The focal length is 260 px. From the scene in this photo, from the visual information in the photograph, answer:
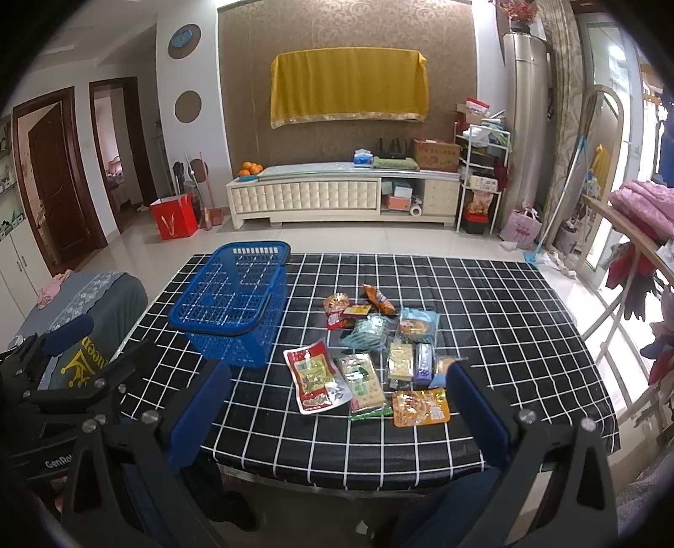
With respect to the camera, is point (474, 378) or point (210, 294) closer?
point (474, 378)

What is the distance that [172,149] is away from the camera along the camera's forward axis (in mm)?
1822

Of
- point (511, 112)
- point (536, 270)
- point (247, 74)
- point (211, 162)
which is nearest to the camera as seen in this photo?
point (536, 270)

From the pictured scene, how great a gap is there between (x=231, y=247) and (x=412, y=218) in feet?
5.139

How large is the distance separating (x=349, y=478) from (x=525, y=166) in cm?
211.2

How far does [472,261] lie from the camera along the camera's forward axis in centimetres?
70.1

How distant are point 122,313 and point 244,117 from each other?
184.3 cm

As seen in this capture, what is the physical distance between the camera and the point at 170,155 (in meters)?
1.852

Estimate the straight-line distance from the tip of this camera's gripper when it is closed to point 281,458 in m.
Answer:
0.298

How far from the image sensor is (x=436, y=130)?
168.6 centimetres

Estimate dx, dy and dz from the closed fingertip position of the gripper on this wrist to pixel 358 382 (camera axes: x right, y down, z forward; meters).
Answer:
(0.032, 0.122, 0.277)

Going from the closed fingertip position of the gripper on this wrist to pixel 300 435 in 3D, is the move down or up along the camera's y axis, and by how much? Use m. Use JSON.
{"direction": "down", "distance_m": 0.192}

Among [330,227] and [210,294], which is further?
[330,227]

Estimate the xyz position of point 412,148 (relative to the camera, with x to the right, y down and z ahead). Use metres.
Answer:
(0.586, -1.093, 1.770)

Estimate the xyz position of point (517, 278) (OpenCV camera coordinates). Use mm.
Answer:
(531, -26, 629)

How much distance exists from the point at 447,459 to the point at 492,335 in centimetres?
29.1

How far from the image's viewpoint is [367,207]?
5.999ft

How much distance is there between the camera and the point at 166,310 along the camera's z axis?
57.7 cm

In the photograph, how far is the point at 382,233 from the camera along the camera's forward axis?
179.2cm

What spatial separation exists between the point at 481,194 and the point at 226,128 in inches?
84.45

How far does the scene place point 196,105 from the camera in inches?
62.69

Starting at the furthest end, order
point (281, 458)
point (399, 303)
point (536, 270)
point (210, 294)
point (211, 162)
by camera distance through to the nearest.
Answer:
point (211, 162), point (536, 270), point (399, 303), point (210, 294), point (281, 458)

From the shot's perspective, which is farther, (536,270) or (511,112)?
(511,112)

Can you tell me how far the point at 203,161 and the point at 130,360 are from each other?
2431mm

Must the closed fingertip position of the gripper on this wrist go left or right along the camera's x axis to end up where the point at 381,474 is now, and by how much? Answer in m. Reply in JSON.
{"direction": "right", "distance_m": 0.060}

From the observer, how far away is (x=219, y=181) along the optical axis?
6.755ft

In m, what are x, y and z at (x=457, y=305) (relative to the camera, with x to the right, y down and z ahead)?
(0.279, 0.044, 0.559)
